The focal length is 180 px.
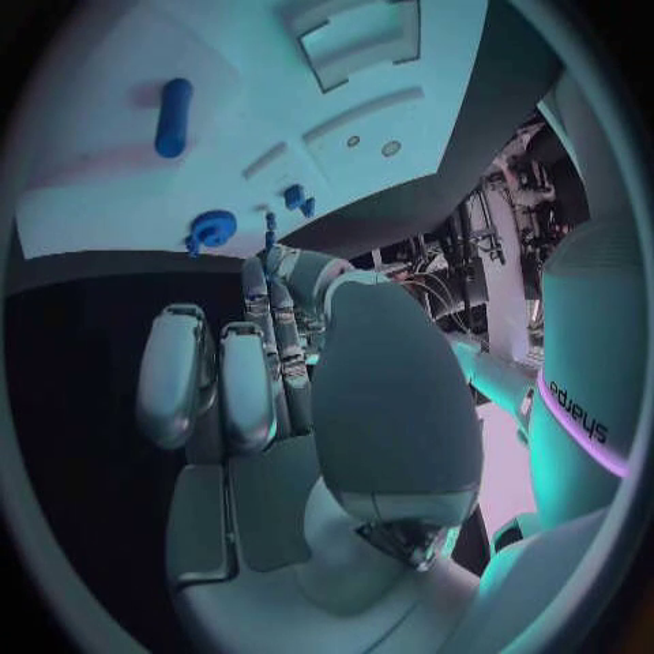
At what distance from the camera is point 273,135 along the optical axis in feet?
0.390

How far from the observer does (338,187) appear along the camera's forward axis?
221 millimetres

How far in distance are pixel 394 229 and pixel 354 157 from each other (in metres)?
0.366

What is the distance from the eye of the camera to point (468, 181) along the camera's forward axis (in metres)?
0.258

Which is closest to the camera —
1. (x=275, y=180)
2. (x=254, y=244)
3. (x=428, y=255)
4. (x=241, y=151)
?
(x=241, y=151)

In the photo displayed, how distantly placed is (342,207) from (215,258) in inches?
9.65

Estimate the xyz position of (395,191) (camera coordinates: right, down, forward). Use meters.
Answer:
(0.127, -0.186, 0.267)

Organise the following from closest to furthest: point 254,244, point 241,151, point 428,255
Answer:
point 241,151 < point 254,244 < point 428,255

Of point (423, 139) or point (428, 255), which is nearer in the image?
point (423, 139)

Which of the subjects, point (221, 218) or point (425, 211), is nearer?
point (221, 218)

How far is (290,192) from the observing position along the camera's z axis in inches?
7.41

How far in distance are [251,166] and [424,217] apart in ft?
1.520

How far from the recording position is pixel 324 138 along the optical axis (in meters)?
0.133

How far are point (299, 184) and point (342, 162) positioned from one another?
0.054 metres

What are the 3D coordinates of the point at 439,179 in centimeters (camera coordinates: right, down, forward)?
(20.8, -21.0, 24.4)

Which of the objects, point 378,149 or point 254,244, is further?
point 254,244

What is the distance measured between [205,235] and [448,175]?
393mm

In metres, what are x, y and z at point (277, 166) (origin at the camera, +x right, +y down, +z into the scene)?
(-0.045, -0.130, 0.155)

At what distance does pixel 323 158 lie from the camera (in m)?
0.160

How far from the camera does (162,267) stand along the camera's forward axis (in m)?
0.237

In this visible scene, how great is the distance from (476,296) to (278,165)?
169.0 cm

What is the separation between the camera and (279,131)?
117mm

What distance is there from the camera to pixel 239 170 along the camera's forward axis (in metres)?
0.142
